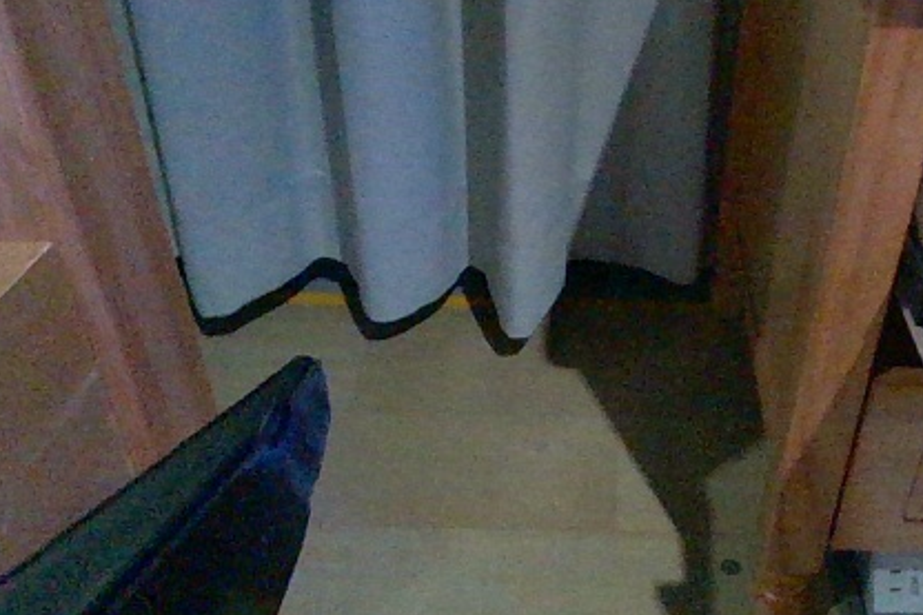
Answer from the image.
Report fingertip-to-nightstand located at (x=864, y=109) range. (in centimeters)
Roughly 31.5 centimeters.

